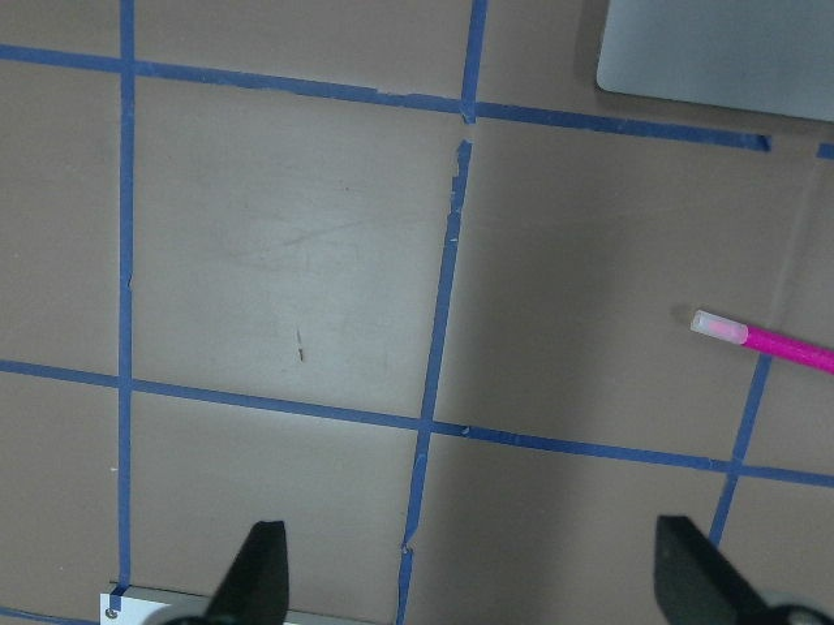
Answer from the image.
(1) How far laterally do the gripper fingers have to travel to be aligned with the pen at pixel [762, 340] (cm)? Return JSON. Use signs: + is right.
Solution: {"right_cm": 23.0}
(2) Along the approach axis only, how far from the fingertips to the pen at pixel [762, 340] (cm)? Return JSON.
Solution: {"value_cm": 26.8}
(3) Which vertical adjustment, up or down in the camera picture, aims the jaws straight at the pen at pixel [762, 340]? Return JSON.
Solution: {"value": "up"}
